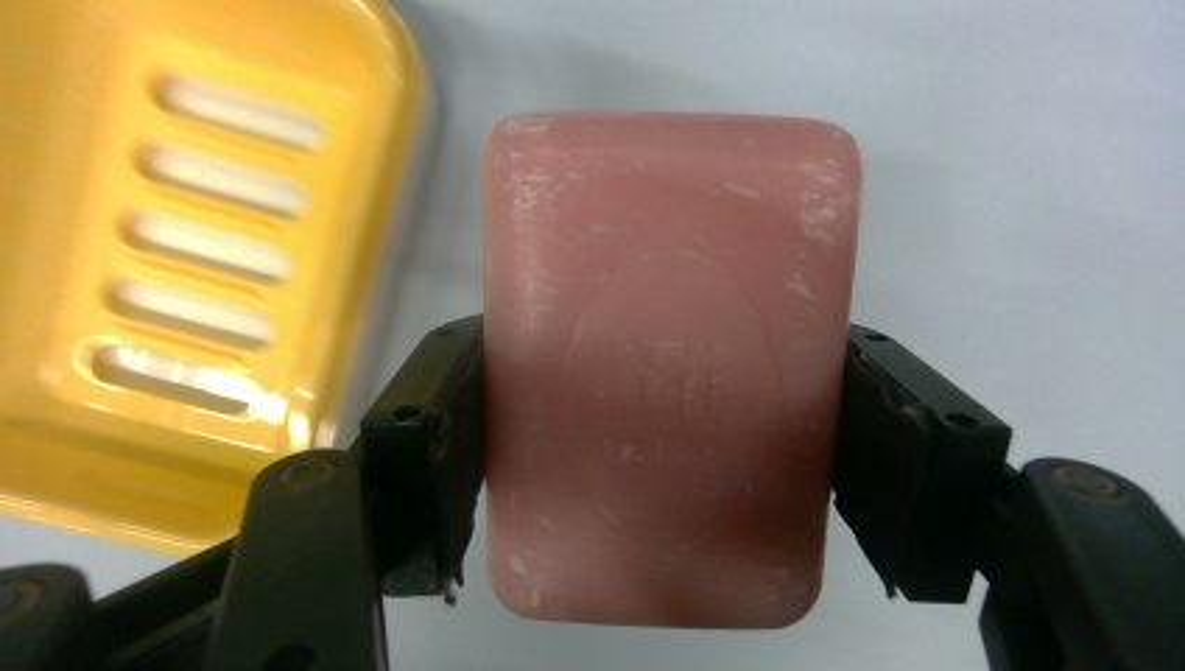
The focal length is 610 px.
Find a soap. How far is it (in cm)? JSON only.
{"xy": [672, 216], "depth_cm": 7.2}
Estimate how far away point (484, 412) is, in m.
0.082
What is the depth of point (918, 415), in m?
0.068
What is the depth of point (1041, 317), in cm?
18.1
